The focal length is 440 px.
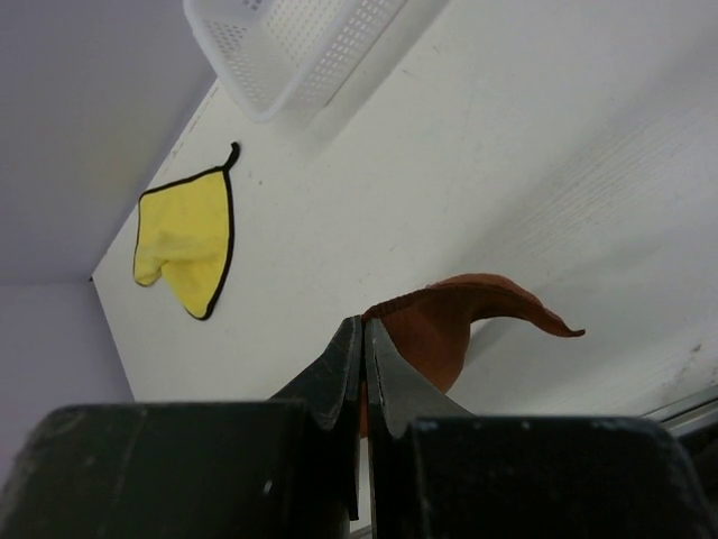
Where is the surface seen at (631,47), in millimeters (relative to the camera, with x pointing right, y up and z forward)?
(229, 199, 379)

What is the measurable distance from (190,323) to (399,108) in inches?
20.67

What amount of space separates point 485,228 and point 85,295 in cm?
95.5

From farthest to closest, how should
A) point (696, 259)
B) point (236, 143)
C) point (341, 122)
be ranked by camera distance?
point (236, 143)
point (341, 122)
point (696, 259)

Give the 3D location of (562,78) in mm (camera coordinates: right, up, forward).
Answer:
(183, 187, 412)

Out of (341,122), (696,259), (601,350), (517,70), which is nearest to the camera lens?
(696,259)

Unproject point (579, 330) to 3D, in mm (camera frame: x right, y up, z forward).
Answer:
(199, -51, 414)

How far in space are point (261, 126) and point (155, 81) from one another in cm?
19.2

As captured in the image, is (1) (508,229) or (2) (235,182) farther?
(2) (235,182)

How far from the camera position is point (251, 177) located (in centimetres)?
66.9

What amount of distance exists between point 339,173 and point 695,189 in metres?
0.378

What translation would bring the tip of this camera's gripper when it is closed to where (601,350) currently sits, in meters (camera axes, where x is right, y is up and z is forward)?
(0.217, -0.050, 0.254)

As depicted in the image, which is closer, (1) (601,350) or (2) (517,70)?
(1) (601,350)

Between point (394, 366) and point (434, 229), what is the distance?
0.409 metres

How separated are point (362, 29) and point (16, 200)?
662 mm

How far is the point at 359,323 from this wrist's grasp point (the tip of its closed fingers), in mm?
10

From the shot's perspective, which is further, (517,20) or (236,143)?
(236,143)

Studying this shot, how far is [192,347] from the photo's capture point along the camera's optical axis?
782 mm

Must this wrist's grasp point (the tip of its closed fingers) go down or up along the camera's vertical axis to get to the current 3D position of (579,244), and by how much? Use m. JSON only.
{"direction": "up", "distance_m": 0.048}

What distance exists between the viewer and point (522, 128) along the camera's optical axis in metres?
0.436

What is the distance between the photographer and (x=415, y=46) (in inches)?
19.69

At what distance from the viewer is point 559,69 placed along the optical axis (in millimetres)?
413

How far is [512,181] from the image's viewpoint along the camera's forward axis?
1.458 feet

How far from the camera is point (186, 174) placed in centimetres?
76.8

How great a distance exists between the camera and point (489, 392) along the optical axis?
468 millimetres

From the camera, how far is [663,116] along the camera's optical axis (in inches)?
14.48

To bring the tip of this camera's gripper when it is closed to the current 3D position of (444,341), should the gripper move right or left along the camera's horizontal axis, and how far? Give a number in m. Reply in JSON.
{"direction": "right", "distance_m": 0.044}
